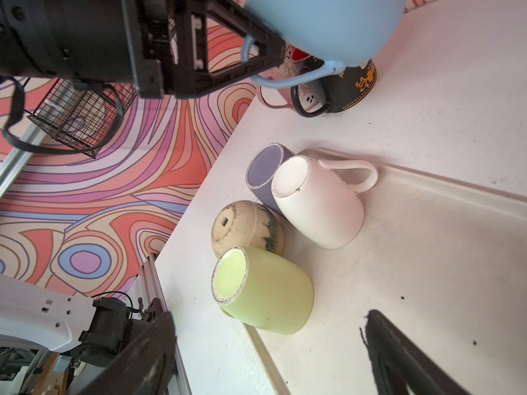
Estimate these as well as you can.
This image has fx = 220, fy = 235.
**If a radar at the camera scanned the scene, which of the light blue mug near 342,30 or the white mug near 319,203 would give the shorter echo delay?**
the light blue mug

**If the screen darkens row by row starting at the bottom, which of the green mug near 263,291 or the lilac mug near 267,161 goes dark first?**
the green mug

